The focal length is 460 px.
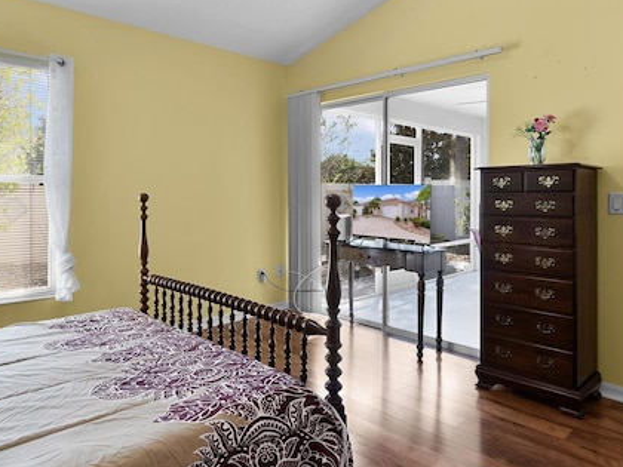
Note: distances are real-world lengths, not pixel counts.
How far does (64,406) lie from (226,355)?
621mm

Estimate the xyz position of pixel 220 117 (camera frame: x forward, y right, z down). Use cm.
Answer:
(418, -84, -107)

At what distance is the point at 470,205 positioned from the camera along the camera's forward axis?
3.63m

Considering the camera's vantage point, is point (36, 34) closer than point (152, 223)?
Yes

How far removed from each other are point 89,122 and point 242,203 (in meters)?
1.58

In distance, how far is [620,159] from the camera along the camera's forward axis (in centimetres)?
281

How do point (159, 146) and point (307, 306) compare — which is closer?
point (159, 146)

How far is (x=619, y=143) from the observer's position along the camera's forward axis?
9.21 ft

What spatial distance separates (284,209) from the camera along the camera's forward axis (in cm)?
476

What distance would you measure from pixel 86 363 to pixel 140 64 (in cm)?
265

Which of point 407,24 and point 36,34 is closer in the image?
point 36,34

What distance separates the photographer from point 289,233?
468 cm

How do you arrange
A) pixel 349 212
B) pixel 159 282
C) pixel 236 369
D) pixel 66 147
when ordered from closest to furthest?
pixel 236 369 → pixel 159 282 → pixel 66 147 → pixel 349 212

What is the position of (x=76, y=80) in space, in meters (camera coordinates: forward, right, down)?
(3.22, -1.71, -1.11)

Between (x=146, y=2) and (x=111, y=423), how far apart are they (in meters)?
3.04

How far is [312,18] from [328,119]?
0.96 metres

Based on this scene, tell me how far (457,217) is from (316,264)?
148 cm

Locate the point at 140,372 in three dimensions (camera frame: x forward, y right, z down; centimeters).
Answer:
(168, -62, 50)

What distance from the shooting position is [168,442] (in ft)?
4.17

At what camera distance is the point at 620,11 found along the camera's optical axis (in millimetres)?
2745

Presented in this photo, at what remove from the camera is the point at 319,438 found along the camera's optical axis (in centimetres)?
163

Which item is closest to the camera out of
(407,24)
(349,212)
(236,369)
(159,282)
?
(236,369)

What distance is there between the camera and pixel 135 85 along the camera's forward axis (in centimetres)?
356
